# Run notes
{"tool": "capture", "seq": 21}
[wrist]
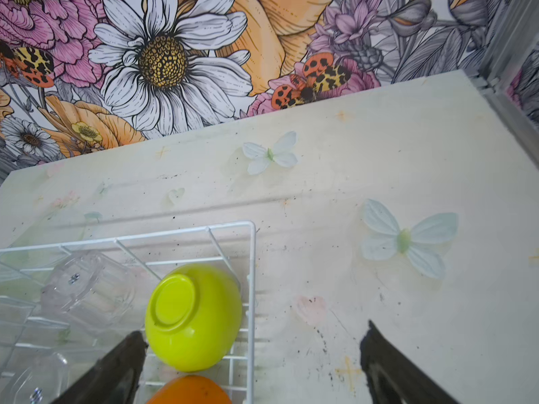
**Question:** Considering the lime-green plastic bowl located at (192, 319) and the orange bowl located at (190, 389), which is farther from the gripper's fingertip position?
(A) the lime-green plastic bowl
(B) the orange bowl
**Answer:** (B) the orange bowl

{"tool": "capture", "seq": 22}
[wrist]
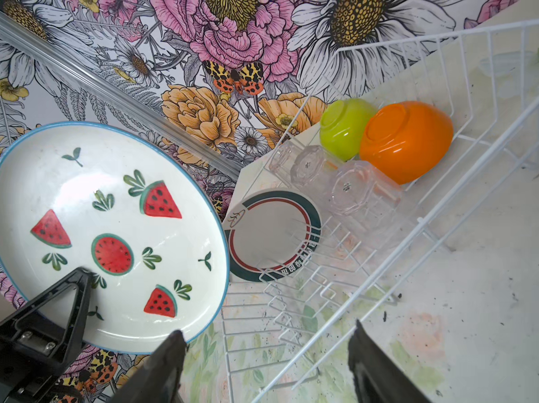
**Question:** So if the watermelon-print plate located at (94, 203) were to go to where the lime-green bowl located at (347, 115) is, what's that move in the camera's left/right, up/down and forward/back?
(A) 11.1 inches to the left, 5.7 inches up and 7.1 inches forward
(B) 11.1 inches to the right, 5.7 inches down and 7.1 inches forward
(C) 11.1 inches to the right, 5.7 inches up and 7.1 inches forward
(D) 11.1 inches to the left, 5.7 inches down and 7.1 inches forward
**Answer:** (C) 11.1 inches to the right, 5.7 inches up and 7.1 inches forward

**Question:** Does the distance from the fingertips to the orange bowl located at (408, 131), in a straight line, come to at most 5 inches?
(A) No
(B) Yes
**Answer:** (A) No

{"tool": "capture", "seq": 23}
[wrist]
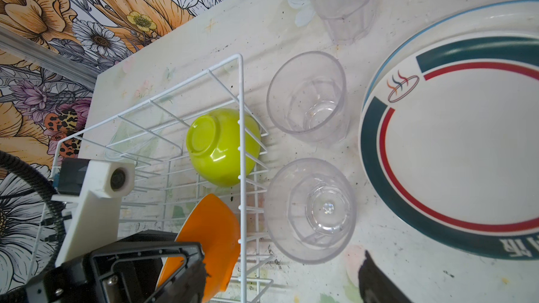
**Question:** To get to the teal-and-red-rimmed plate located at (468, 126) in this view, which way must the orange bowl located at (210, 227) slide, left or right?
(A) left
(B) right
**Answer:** (B) right

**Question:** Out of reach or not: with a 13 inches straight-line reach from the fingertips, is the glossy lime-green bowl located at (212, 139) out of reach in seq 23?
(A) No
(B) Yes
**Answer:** (A) No

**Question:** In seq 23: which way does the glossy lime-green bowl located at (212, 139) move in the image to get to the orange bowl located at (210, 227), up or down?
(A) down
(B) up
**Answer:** (A) down

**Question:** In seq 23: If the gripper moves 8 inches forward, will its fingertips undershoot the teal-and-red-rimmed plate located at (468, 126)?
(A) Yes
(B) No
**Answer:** (B) No

